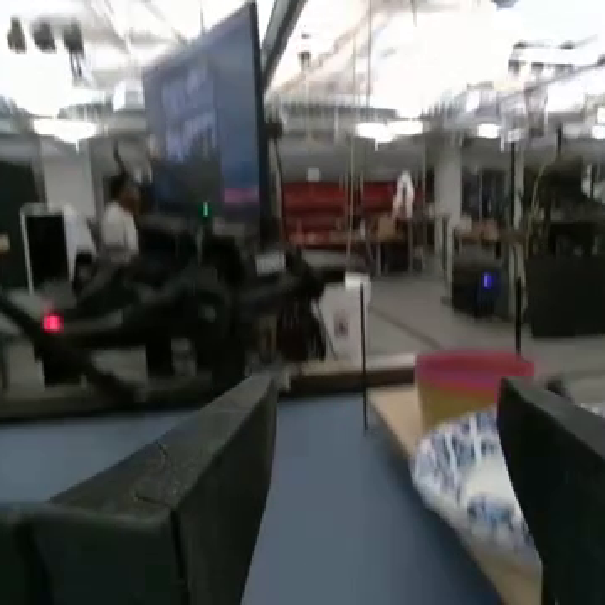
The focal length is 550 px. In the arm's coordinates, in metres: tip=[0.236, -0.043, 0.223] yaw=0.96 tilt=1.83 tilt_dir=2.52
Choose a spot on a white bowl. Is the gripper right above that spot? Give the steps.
White bowl: pixel (457, 462)
Going straight down, the gripper lands: below the image
Gap right in the image ≈ 0.077 m
Gap up in the image ≈ 0.292 m
Image right, in the arm's axes = (cos(yaw), sin(yaw)) = (cos(0.96), sin(0.96)) = (0.574, 0.819)
Image up, in the arm's axes = (-sin(yaw), cos(yaw)) = (-0.819, 0.574)
Move = gap right × image right + gap up × image up = 0.077 × (0.574, 0.819) + 0.292 × (-0.819, 0.574) = (-0.195, 0.231) m
New position = tip + move = (0.236, -0.043) + (-0.195, 0.231) = (0.041, 0.188) m
Distance to move = √((-0.195)² + 0.231²) = 0.302 m
Lined up (within 0.02 m)? 0.302 ≥ 0.02, so no
